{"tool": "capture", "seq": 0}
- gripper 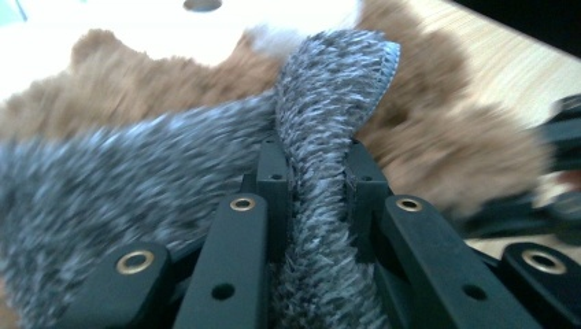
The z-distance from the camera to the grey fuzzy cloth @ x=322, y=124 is 9.3 cm.
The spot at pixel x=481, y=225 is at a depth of 11.1 cm.
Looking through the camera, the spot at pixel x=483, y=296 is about 4.9 cm away.
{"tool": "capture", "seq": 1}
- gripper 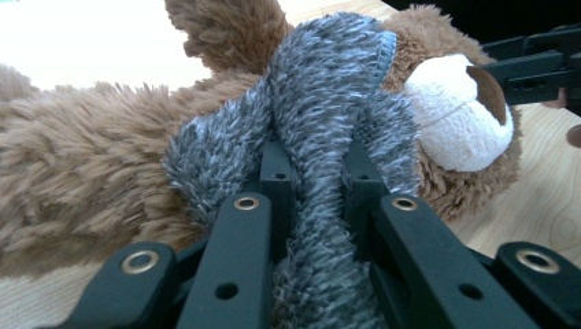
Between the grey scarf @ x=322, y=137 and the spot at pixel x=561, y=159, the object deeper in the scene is the spot at pixel x=561, y=159.
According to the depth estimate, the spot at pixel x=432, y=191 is 18.5 cm from the camera.
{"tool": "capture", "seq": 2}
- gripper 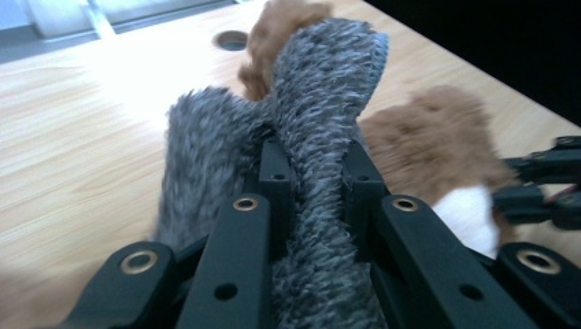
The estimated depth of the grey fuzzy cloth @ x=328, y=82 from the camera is 9.9 cm.
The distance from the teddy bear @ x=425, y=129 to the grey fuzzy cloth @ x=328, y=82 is 9.0 cm.
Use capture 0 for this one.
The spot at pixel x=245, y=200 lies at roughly 7.6 cm from the camera.
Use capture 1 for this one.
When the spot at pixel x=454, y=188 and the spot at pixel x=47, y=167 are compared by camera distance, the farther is the spot at pixel x=454, y=188.
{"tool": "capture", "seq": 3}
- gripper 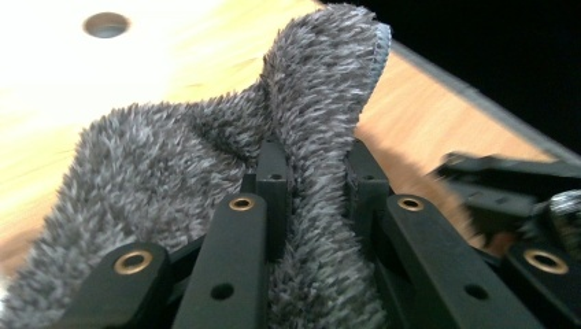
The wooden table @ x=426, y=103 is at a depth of 33.1 cm.
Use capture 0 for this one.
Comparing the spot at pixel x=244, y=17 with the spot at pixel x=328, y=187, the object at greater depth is the spot at pixel x=244, y=17.
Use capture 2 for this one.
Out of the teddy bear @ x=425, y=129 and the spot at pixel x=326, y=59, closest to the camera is the spot at pixel x=326, y=59.
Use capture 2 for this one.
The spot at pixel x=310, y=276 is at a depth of 8.1 cm.
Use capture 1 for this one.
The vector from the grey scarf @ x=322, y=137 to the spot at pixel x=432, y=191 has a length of 12.5 cm.
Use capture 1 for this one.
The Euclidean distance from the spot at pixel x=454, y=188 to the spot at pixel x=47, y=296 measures 23.5 cm.
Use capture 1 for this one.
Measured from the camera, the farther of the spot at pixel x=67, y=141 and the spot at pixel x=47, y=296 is the spot at pixel x=47, y=296.
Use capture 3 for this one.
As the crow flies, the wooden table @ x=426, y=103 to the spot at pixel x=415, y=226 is 30.2 cm.
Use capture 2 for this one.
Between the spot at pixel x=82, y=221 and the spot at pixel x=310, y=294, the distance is 22.1 cm.
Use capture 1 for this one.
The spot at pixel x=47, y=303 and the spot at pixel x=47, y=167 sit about 8.8 cm from each other.
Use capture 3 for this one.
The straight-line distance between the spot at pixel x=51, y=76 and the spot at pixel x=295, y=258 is 30.2 cm.
